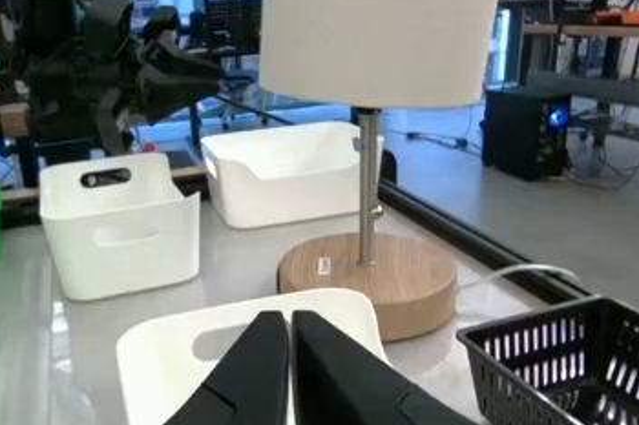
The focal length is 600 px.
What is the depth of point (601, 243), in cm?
265.5
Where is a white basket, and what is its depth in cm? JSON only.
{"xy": [123, 227], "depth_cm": 49.5}
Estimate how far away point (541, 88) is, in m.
3.692
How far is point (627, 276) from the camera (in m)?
2.339
